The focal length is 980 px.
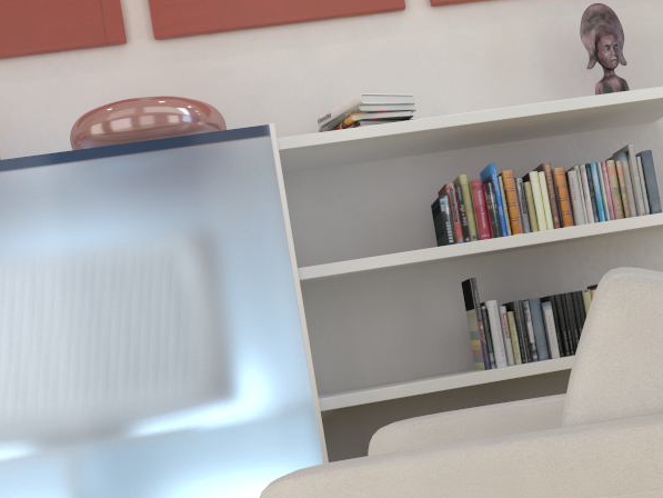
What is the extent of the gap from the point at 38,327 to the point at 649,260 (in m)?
2.38

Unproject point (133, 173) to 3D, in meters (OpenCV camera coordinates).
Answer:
(-0.63, -0.24, 3.27)

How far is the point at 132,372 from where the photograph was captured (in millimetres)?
3195

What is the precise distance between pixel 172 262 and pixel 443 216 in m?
0.98

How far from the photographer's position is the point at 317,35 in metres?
4.04

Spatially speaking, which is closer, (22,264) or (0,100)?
(22,264)

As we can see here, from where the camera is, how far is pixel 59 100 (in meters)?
3.97

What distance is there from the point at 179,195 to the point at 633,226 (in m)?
1.62

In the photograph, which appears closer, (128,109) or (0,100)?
(128,109)

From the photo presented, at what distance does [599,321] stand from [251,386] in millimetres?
1643

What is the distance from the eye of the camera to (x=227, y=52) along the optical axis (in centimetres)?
402

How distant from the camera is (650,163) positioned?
11.9 feet

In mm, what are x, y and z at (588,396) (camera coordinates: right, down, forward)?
(472, 271, 1772)

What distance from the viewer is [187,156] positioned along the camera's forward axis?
3.28 m

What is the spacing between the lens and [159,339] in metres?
3.21

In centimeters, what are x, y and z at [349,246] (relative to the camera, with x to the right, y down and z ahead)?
(7, -1, 395)

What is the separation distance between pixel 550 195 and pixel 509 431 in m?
1.41

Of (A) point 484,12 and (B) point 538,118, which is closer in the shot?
(B) point 538,118

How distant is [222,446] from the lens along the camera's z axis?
125 inches

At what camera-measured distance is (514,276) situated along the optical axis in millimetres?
3964

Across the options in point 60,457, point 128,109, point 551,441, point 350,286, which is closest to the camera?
point 551,441

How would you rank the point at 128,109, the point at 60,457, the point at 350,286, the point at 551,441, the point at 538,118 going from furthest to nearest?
the point at 350,286 > the point at 538,118 > the point at 128,109 > the point at 60,457 > the point at 551,441

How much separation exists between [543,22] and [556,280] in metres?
1.07
